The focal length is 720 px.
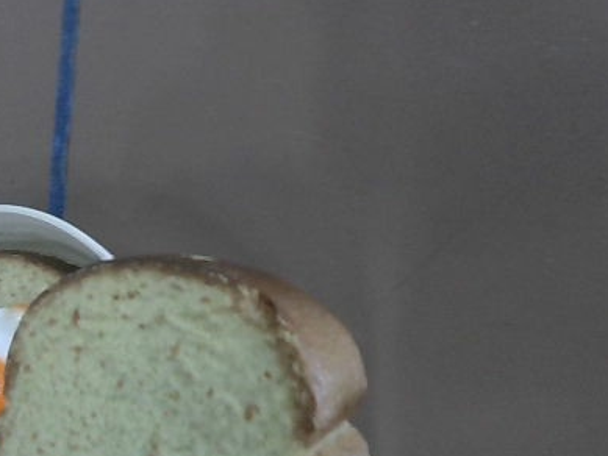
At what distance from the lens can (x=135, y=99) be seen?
0.30m

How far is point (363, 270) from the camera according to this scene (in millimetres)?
261

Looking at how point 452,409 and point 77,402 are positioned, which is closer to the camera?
point 77,402

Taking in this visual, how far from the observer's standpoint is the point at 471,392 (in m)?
0.25

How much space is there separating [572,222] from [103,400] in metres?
0.16

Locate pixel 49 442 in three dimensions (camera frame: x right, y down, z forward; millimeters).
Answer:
(-56, 47, 156)

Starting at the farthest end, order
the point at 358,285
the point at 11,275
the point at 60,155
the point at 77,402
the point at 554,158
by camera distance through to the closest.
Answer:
1. the point at 60,155
2. the point at 11,275
3. the point at 358,285
4. the point at 554,158
5. the point at 77,402

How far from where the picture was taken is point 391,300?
0.26 meters

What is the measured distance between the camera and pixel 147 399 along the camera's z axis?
0.474ft

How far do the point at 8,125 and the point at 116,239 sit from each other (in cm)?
8.5

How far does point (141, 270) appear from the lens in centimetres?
14.5

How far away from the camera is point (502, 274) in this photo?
0.24 m

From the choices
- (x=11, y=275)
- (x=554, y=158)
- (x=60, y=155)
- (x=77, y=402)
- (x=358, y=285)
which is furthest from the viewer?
(x=60, y=155)

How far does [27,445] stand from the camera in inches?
6.26

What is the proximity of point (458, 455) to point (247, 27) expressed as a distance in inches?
6.87

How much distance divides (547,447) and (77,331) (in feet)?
0.52

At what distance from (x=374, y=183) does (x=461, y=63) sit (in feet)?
0.17

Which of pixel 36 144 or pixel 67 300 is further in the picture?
pixel 36 144

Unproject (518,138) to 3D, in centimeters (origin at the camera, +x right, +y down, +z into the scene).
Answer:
(6.9, -2.9, 24.3)

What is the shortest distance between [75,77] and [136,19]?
0.04 m

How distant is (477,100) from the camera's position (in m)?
0.25

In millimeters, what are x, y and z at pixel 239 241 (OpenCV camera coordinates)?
(-25, 5, 281)

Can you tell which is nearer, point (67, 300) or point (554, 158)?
point (67, 300)
